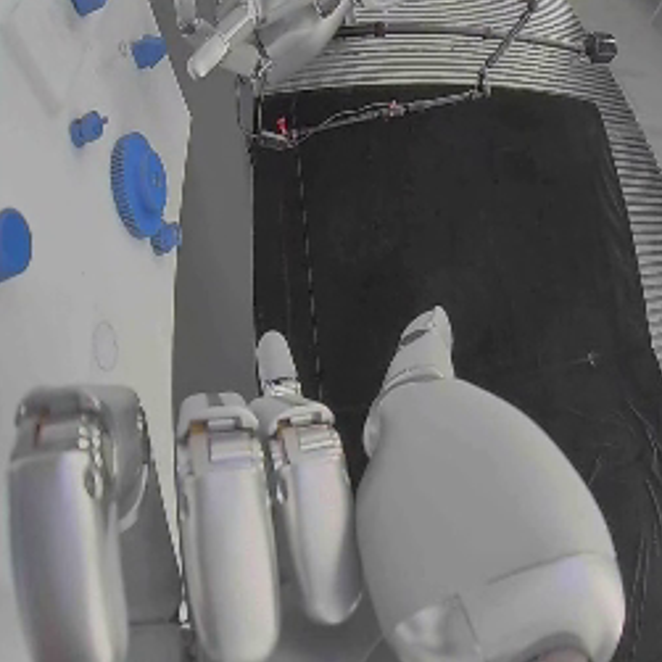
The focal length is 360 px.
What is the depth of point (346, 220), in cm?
98.7
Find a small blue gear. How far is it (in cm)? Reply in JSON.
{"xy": [141, 183], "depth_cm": 20.0}
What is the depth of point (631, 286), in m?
1.100
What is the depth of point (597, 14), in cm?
168.8
